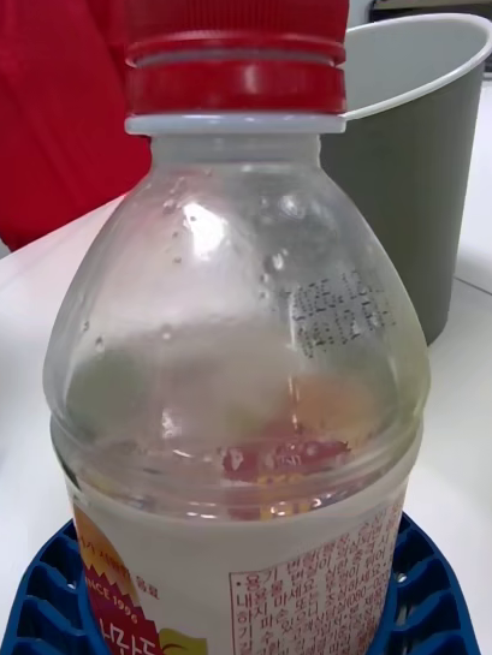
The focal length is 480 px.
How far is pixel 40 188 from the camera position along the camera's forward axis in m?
0.852

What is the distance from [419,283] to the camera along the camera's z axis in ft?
1.201

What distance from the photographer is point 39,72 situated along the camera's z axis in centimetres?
75.8

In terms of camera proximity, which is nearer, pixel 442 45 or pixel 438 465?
pixel 438 465

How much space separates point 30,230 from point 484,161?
29.91 inches

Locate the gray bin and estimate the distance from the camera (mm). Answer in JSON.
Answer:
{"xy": [427, 156], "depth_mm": 295}

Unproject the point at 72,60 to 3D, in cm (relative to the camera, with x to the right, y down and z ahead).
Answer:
(-28.3, -43.6, 78.1)

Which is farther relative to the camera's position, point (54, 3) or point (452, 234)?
point (54, 3)

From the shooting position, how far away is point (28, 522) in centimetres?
38.1

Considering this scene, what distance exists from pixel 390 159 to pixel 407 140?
0.044 feet

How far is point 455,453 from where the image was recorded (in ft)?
1.121

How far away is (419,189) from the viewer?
0.308 metres

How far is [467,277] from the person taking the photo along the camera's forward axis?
47.7cm

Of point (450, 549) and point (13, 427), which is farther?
point (13, 427)

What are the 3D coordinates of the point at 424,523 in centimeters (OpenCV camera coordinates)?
(11.8, 13.1, 30.9)

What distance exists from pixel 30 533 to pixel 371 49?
491mm

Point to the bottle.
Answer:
[239, 423]

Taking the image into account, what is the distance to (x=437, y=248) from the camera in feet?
1.166

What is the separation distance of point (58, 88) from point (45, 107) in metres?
0.038
